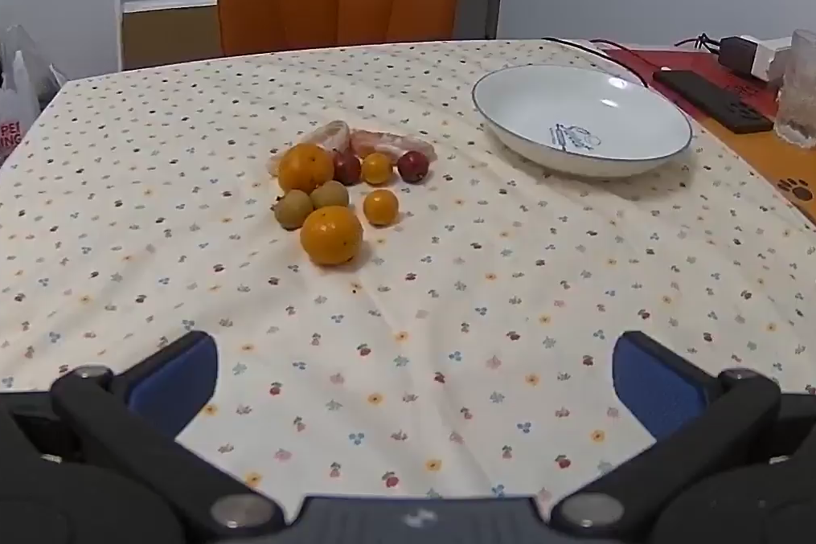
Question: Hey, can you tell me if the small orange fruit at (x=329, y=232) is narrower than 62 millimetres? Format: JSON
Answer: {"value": true}

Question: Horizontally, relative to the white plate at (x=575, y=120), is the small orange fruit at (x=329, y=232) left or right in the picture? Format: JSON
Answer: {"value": "left"}

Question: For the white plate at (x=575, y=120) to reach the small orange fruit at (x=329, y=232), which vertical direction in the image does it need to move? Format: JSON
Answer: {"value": "down"}

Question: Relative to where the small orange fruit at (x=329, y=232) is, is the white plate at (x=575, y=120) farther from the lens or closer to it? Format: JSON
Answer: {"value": "farther"}

